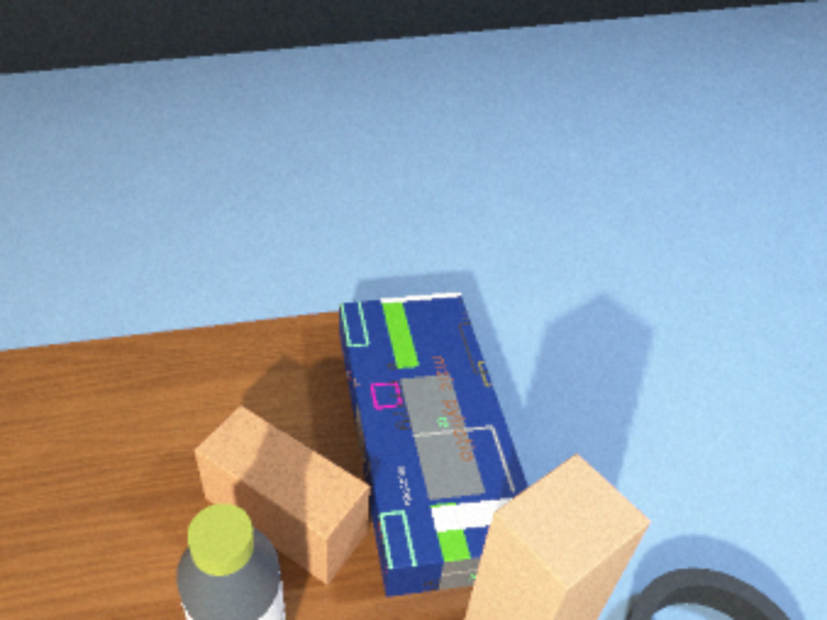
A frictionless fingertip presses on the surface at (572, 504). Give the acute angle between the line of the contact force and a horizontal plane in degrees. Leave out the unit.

90

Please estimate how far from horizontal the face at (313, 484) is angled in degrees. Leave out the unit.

0

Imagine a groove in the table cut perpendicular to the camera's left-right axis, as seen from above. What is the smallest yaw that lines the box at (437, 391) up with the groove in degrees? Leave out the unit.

15

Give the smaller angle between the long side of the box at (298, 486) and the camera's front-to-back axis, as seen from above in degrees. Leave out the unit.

61

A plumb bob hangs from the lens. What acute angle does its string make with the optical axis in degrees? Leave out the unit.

45

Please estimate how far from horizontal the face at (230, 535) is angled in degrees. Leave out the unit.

0

